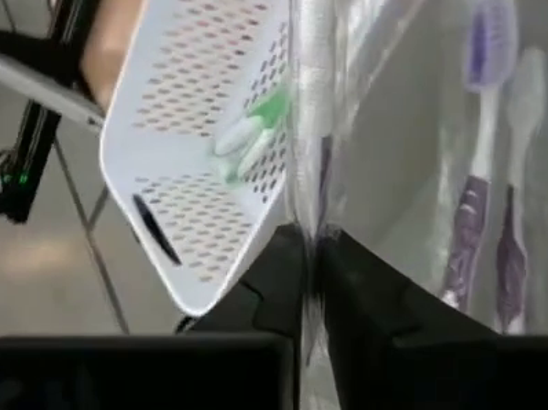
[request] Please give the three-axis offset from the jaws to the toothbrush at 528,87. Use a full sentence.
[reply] The three-part move needed to put the fingertips on the toothbrush at 528,87 is 10.1 centimetres to the right, 2.2 centimetres up and 9.1 centimetres forward.
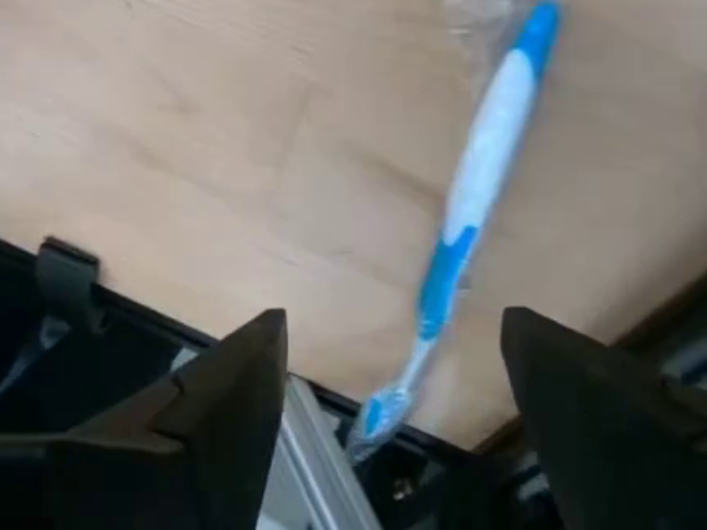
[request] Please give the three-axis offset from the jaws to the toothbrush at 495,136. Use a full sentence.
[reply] The three-part move needed to put the fingertips on the toothbrush is 3.2 centimetres to the right, 3.0 centimetres up and 5.5 centimetres forward.
